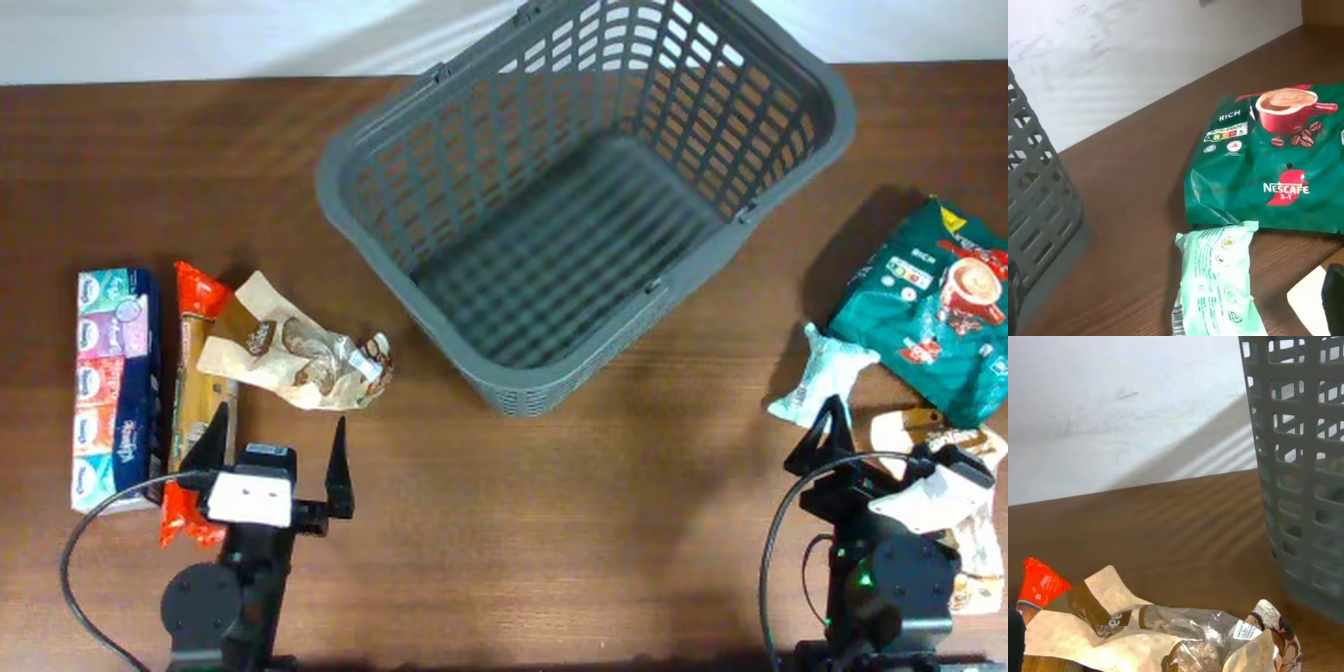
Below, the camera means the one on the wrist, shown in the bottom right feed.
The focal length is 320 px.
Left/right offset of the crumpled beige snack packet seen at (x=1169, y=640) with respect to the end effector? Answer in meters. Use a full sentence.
The lateral shift required before the jaws line up with the crumpled beige snack packet seen at (x=1169, y=640) is 0.02 m to the left.

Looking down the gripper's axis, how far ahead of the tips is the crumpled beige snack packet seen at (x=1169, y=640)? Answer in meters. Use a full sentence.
The forward offset of the crumpled beige snack packet seen at (x=1169, y=640) from the gripper's fingertips along the gripper's axis is 0.10 m.

